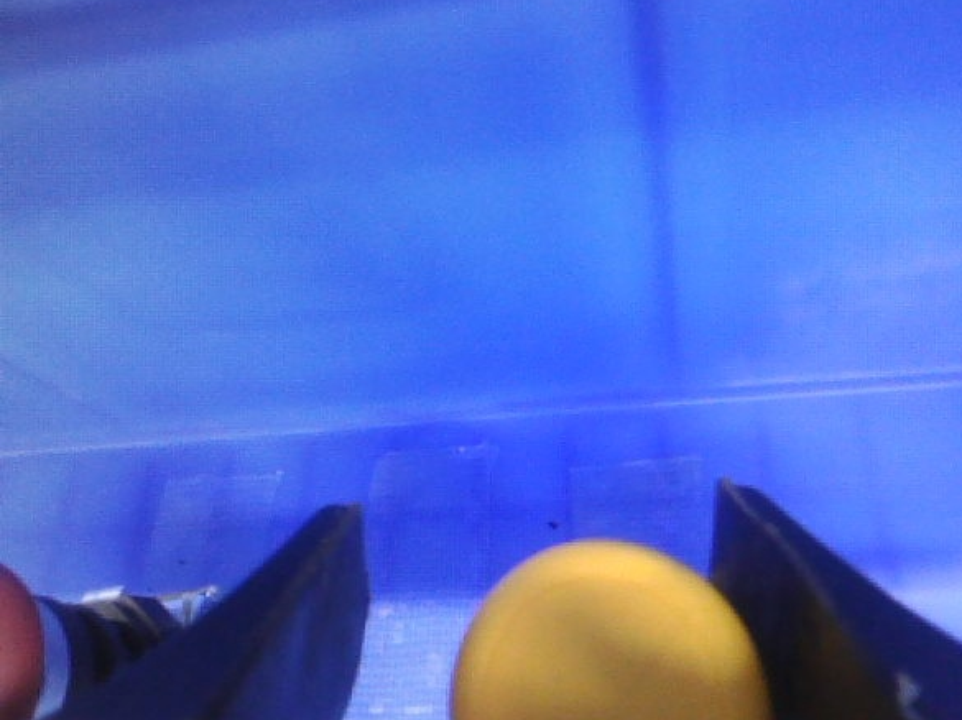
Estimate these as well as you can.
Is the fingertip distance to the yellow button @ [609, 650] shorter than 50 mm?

Yes

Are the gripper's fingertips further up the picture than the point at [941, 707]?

Yes

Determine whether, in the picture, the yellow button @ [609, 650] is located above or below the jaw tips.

Below

